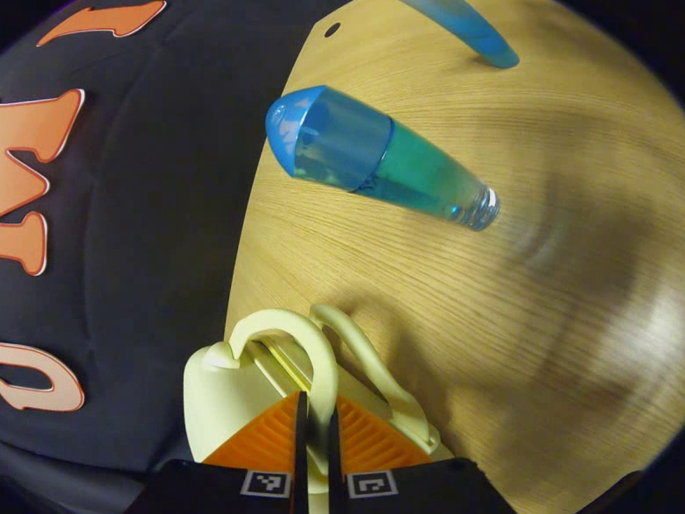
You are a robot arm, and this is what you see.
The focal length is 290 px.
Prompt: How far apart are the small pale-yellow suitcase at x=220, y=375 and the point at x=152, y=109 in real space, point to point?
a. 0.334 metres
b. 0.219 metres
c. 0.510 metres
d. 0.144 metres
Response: c. 0.510 metres

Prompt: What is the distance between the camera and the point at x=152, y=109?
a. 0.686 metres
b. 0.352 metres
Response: b. 0.352 metres

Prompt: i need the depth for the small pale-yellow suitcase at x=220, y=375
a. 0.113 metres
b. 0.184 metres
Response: b. 0.184 metres

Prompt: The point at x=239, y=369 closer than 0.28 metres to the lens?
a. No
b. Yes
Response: b. Yes

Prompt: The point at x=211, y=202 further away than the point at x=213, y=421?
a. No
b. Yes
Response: b. Yes

